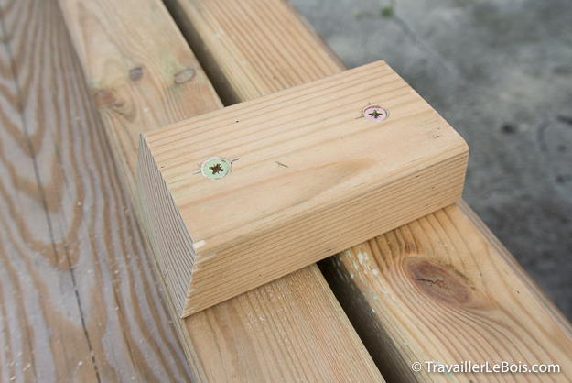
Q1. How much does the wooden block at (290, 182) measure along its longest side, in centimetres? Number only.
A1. 13.5

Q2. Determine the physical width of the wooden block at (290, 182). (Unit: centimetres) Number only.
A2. 7.3

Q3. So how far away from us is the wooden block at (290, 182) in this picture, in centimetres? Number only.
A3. 28.3

